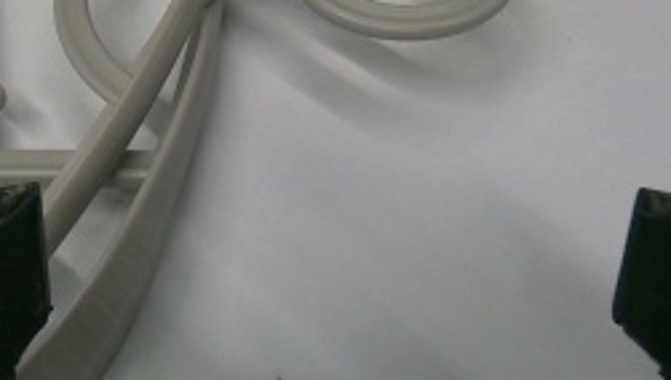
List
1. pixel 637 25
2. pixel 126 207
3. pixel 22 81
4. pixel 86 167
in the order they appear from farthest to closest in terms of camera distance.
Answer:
1. pixel 637 25
2. pixel 22 81
3. pixel 126 207
4. pixel 86 167

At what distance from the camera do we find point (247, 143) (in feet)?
0.530

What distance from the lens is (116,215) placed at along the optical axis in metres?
0.147

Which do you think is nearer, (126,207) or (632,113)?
(126,207)

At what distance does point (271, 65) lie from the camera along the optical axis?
177 millimetres

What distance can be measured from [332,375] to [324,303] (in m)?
0.017

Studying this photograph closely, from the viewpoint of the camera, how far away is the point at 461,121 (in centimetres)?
16.9

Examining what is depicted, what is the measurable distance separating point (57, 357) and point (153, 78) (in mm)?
74

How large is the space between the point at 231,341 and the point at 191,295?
0.049 ft

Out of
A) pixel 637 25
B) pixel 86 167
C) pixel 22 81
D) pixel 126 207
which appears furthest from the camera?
pixel 637 25

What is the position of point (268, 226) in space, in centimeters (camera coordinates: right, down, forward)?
(-1.7, 0.9, 14.9)

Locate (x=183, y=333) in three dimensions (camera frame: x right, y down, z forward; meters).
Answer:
(-0.035, 0.033, 0.133)

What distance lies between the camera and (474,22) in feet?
0.536

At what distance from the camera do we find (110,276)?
12.1 centimetres

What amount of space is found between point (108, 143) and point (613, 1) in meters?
0.167

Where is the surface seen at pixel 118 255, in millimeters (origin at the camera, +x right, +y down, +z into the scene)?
(-47, 14, 122)

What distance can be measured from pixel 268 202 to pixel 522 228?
6.4cm

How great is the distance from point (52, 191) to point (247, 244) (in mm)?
48

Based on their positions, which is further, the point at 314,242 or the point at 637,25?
the point at 637,25

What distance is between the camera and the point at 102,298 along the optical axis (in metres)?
0.121

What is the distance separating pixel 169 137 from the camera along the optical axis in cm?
14.2

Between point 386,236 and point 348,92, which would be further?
point 348,92

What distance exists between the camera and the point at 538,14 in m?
0.193
